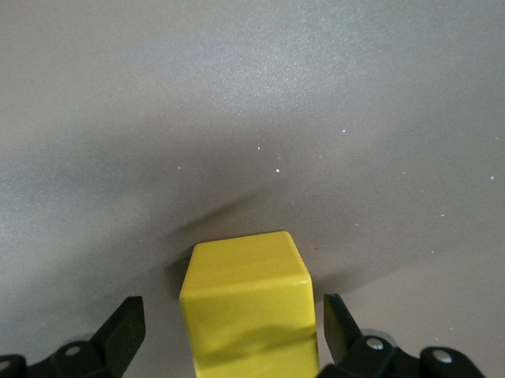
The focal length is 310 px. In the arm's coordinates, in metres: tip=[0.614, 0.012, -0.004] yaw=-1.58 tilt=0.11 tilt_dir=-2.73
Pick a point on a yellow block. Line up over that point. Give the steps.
Yellow block: at (248, 304)
Where the gripper would land: (234, 301)
Offset right in the picture ≈ 0.007 m
Offset up in the picture ≈ 0.019 m
Picture right, in the arm's axes = (cos(yaw), sin(yaw)) = (cos(-1.58), sin(-1.58)) = (-0.009, -1.000)
Picture up, in the arm's axes = (-sin(yaw), cos(yaw)) = (1.000, -0.009)
Move = offset right · picture right + offset up · picture up = 0.007 · (-0.009, -1.000) + 0.019 · (1.000, -0.009) = (0.019, -0.007) m
Goal = tip + move = (0.614, 0.012) + (0.019, -0.007) = (0.633, 0.005) m
Distance to move = √(0.019² + (-0.007)²) = 0.02025 m
Lined up before moving (within 0.02 m)? 0.02025 ≥ 0.02, so no
